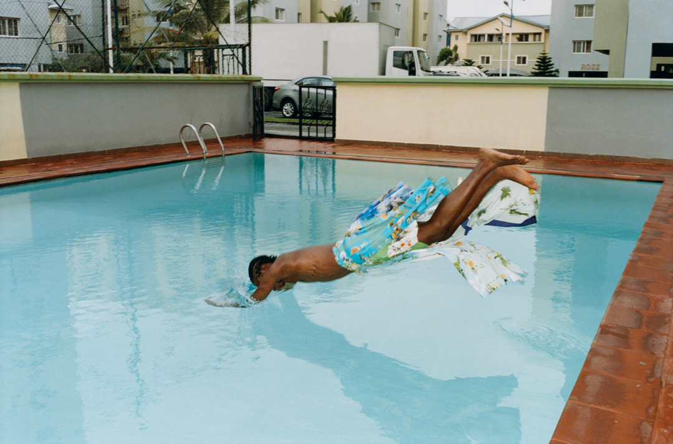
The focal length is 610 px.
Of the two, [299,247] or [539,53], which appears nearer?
[299,247]

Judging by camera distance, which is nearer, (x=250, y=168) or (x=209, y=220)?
(x=209, y=220)

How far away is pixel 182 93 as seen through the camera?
12258 mm

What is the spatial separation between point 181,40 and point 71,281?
18.4 metres

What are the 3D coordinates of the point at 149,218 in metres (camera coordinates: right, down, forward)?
(-2.07, -0.03, 6.73)

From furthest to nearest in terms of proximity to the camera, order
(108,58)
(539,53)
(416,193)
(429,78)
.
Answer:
(539,53) > (108,58) > (429,78) > (416,193)

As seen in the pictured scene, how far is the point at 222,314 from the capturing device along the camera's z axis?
4.18 meters

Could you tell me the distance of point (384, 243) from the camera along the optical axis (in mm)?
3264

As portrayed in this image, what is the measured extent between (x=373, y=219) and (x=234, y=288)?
5.48 ft

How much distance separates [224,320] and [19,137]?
22.8 feet

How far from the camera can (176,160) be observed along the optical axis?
10328 millimetres

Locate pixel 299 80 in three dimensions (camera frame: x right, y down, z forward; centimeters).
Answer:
(-112, -428, 1844)

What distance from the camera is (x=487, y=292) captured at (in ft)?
10.2

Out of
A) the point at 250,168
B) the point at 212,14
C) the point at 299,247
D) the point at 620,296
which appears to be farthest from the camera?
the point at 212,14

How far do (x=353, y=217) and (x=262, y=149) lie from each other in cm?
555

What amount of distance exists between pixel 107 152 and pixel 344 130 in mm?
4889

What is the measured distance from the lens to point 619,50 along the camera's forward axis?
19906mm

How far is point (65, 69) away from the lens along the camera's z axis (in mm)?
13414

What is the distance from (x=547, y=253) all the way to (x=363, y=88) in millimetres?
7825

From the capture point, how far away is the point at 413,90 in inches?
482

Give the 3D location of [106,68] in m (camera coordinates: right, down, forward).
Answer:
(-4.88, -3.25, 12.94)

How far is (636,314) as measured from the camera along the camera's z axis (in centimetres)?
364

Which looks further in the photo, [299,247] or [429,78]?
[429,78]
